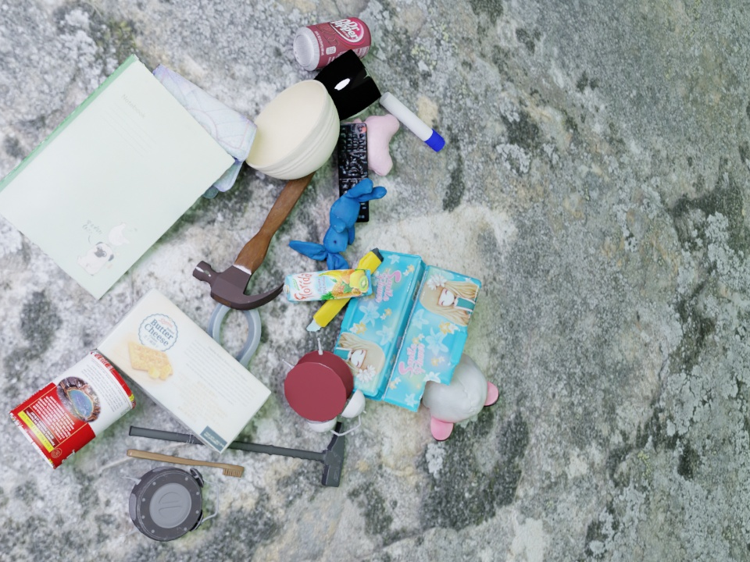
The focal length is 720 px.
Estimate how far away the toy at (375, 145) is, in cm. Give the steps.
Edge pixels: (381, 115), (381, 176)
Real size ≈ 9.5 cm
Apparent size = 176 - 115 = 61 px
Depth = focal length × real size / apparent size = 720 × 9.5 / 61 = 112.1 cm
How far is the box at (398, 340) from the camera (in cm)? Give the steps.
Edge pixels: (416, 255), (368, 397)
Real size ≈ 22.4 cm
Apparent size = √((416 - 368)² + (397 - 255)²) = 150 px
Depth = focal length × real size / apparent size = 720 × 22.4 / 150 = 107.5 cm
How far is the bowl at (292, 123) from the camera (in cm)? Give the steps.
Edge pixels: (294, 83), (294, 179)
Real size ≈ 13.5 cm
Apparent size = 179 - 83 = 96 px
Depth = focal length × real size / apparent size = 720 × 13.5 / 96 = 101.2 cm
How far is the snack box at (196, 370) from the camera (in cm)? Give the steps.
Edge pixels: (124, 316), (247, 424)
Real size ≈ 21.0 cm
Apparent size = √((247 - 124)² + (424 - 316)²) = 164 px
Depth = focal length × real size / apparent size = 720 × 21.0 / 164 = 92.2 cm
